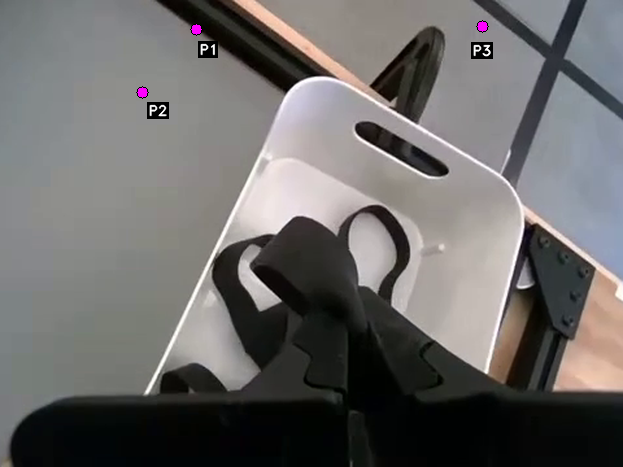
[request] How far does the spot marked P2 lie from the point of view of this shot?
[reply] 25.5 centimetres.
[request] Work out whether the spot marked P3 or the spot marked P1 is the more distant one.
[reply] The spot marked P3.
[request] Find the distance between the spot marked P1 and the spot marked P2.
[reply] 5.8 centimetres.
